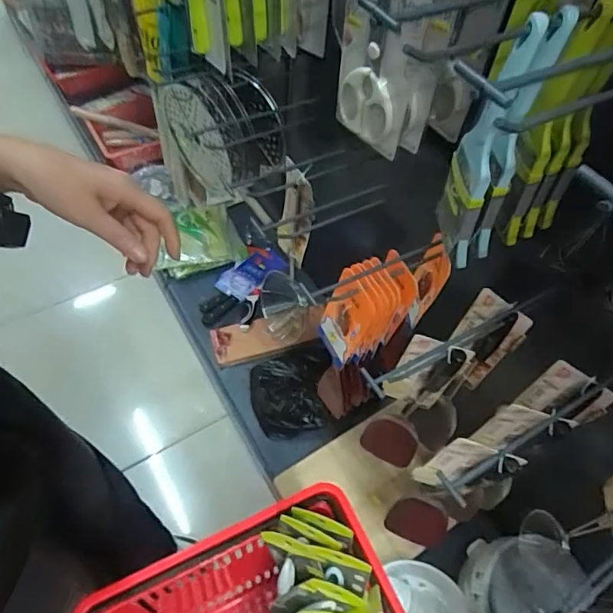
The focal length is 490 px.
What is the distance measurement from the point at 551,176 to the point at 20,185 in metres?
0.52

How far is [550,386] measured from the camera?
63.9 cm

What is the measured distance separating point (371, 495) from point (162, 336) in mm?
821

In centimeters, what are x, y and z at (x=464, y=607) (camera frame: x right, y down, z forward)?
(29.2, 55.5, 90.8)

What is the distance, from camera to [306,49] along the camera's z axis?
2.795 ft

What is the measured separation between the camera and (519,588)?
983 mm

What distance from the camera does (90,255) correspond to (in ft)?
5.18

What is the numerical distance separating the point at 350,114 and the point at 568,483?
857 mm

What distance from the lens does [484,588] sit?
912 millimetres

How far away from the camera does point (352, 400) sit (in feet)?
3.03

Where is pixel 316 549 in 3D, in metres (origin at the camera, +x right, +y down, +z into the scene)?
(0.011, 0.270, 0.546)

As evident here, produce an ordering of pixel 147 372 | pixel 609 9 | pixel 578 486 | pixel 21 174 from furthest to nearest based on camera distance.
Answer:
pixel 147 372
pixel 578 486
pixel 609 9
pixel 21 174

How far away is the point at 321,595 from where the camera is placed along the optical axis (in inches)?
22.20

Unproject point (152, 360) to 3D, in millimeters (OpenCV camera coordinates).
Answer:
(-484, 170, 1551)

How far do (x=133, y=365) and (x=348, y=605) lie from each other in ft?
3.79

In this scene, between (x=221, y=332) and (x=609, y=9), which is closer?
(x=609, y=9)

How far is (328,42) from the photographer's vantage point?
32.23 inches

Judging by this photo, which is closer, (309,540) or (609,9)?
(609,9)

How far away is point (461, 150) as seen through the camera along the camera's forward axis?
1.653 feet

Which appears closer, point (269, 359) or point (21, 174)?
point (21, 174)

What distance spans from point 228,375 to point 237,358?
5.2 centimetres

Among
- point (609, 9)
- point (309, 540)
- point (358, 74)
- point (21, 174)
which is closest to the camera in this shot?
point (21, 174)

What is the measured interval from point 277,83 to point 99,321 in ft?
3.25
